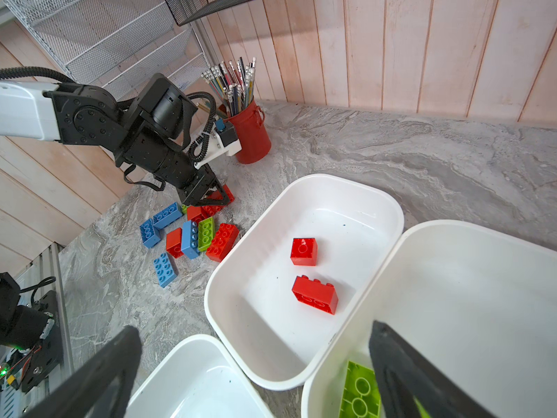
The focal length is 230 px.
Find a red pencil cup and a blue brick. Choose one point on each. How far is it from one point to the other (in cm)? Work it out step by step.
Red pencil cup: at (248, 121), depth ≈ 48.6 cm
Blue brick: at (166, 273), depth ≈ 42.7 cm
Offset in the image plane ≈ 31.6 cm
Depth offset = 48.6 - 42.7 = 5.9 cm
Total distance = √(offset in the image plane² + depth offset²) = √(31.6² + 5.9²) = 32.1 cm
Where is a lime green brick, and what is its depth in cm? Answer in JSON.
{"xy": [206, 225], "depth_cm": 46.3}
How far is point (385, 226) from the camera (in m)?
0.30
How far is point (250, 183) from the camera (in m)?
0.51
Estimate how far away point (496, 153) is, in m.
0.33
